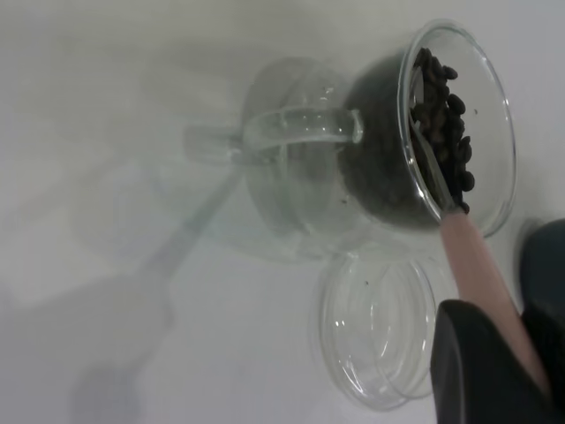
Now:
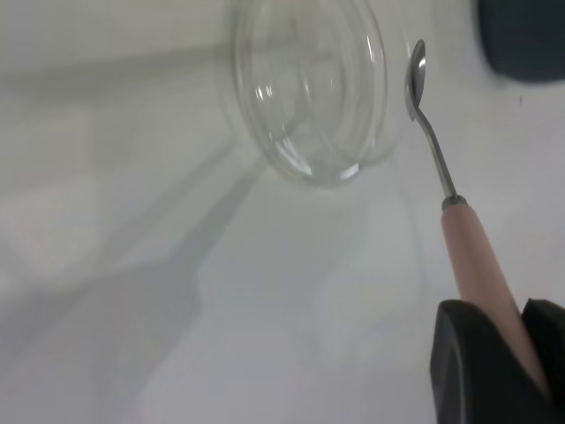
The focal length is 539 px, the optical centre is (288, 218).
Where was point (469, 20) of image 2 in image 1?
[512, 279]
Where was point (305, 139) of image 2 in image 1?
[365, 368]
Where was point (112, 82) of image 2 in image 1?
[234, 316]
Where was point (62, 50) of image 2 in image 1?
[208, 294]
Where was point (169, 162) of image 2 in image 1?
[261, 378]
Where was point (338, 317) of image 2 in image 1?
out of view
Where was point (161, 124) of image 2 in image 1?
[260, 349]
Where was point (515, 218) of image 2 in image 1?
out of view
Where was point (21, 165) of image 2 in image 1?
[166, 372]
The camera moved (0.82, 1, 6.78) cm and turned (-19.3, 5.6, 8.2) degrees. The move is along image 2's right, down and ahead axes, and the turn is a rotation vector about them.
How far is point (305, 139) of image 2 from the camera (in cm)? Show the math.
Match in image 1: (365, 368)
Lens distortion: small
Without the rotation = (365, 368) rotated by (19.3, -5.6, -8.2) degrees = (317, 174)
Disparity in y = 174 − 139 = 35 px
Pixels from centre = 174 − 218 = -44 px
Depth = (focal length × move down − pixels from centre × move ahead) / disparity = (539 × 1 − (-44) × 6.78) / 35 = (539 − (-298.32)) / 35 = 837.32 / 35 = 23.9 cm
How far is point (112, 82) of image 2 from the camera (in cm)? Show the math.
Match in image 1: (234, 316)
Lens distortion: small
Without the rotation = (234, 316) rotated by (19.3, -5.6, -8.2) degrees = (182, 144)
Disparity in x = 182 − 112 = 70 px
Pixels from centre = 182 − 288 = -106 px
Depth = (focal length × move right − pixels from centre × move ahead) / disparity = (539 × 0.82 − (-106) × 6.78) / 70 = (441.98 − (-718.68)) / 70 = 1160.66 / 70 = 16.6 cm
